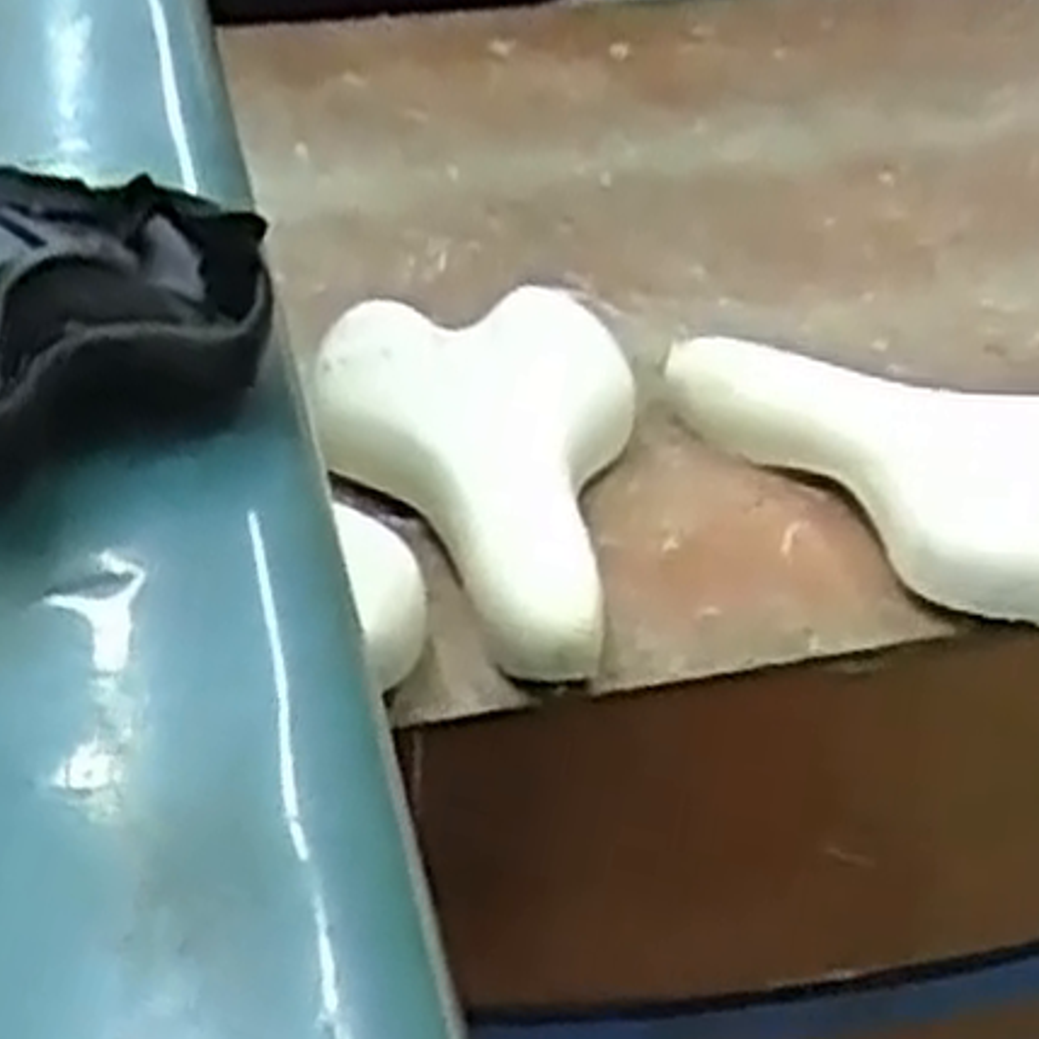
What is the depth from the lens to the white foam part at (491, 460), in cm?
85.2
